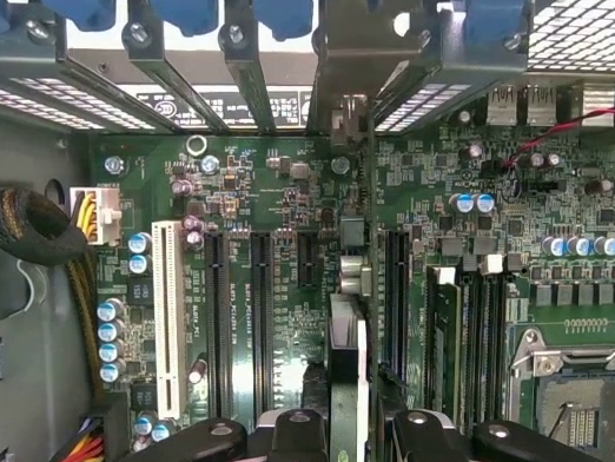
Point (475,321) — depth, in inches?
8.4
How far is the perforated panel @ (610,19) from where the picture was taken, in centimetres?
12.3
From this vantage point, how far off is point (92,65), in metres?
0.111
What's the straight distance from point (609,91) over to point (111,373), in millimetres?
244
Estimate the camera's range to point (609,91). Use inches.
7.3
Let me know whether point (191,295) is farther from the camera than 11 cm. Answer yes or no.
Yes.
